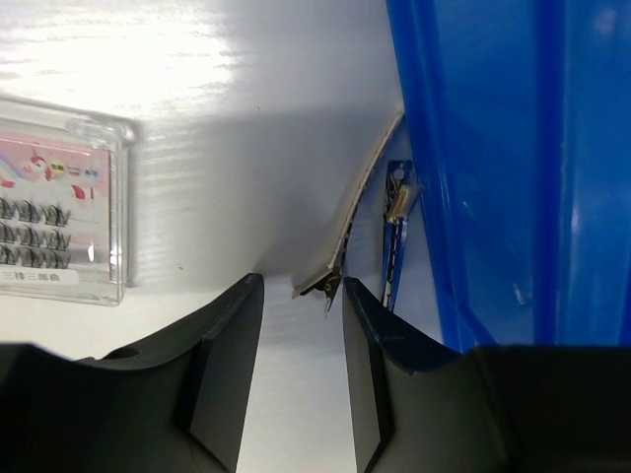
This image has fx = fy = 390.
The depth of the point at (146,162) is 12.6 cm.
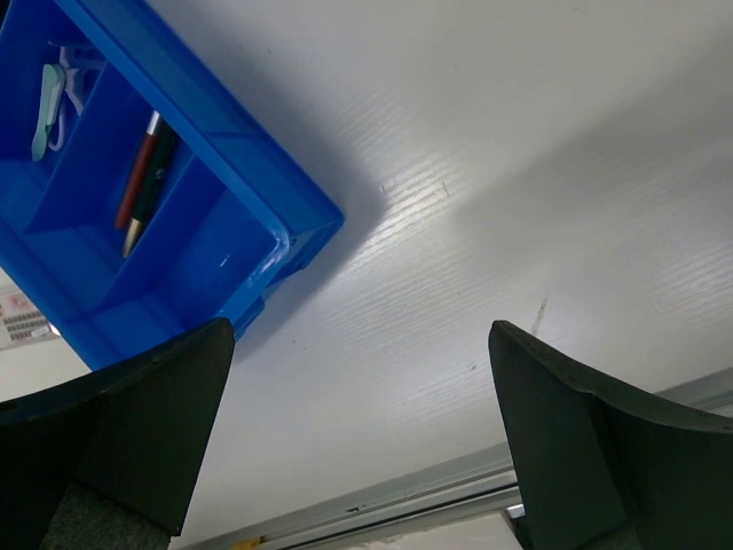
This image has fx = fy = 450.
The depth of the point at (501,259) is 28.6 cm.
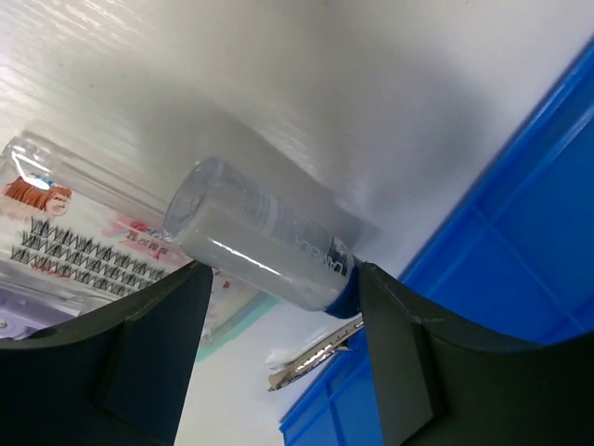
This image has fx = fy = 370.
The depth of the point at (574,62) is 13.9 cm.
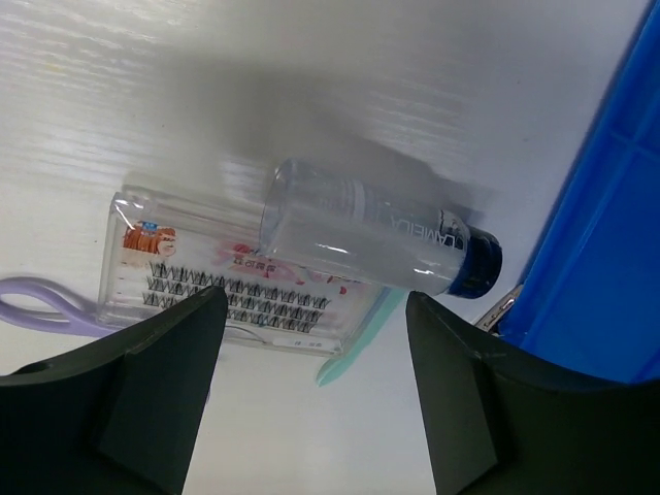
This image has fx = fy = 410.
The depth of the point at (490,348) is 8.9 cm.
